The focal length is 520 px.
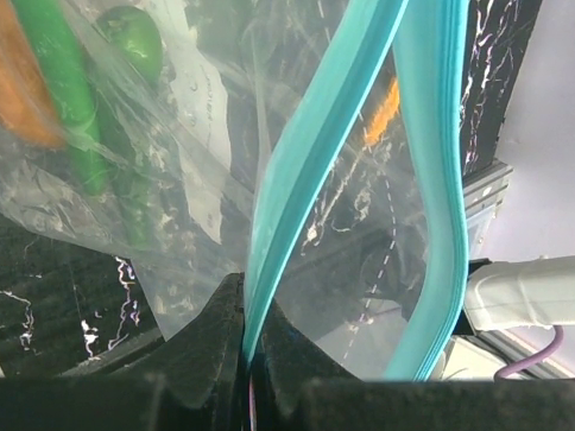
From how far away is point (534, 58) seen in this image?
689mm

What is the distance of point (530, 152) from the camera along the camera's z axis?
0.771 metres

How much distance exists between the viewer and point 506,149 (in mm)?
791

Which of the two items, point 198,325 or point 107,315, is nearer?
point 198,325

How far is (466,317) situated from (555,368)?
407 mm

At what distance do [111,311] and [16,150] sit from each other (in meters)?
0.165

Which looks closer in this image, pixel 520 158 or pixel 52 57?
pixel 52 57

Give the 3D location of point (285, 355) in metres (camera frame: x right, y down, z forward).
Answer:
(0.000, 0.024, 0.087)

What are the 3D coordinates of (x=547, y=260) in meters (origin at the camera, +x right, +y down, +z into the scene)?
(0.239, 0.042, 0.489)

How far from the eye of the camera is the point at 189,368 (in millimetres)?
80

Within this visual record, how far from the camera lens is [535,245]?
82.2cm

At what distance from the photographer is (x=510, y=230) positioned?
2.779ft

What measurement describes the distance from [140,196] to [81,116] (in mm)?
78

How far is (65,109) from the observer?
11.17 inches

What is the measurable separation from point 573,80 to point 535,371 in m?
0.428

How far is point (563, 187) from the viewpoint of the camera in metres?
0.754

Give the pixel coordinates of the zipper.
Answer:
[329, 112]

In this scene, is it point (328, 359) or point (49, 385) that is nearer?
point (49, 385)
